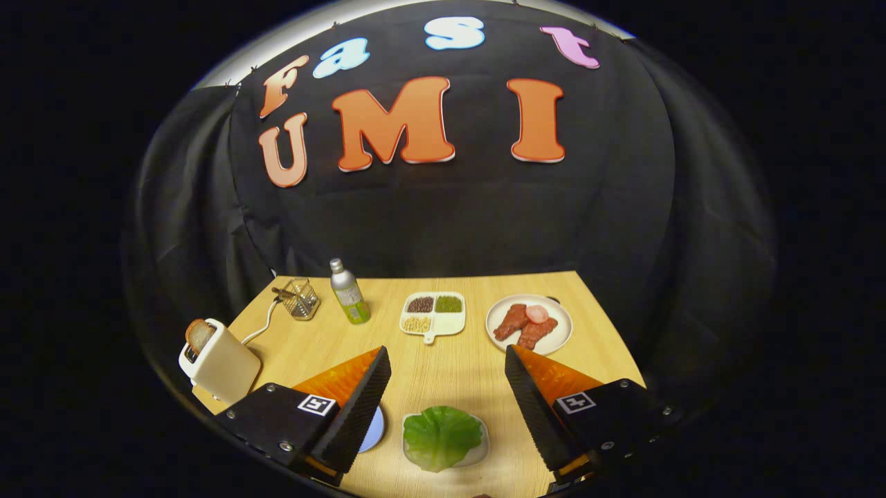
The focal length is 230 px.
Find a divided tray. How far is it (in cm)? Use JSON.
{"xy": [434, 315], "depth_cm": 55.2}
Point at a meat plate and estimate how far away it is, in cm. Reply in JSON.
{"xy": [529, 324], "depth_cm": 48.0}
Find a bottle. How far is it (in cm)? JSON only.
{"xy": [349, 292], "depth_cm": 49.2}
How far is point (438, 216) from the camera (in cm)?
67.2
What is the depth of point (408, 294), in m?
0.672
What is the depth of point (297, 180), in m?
0.664
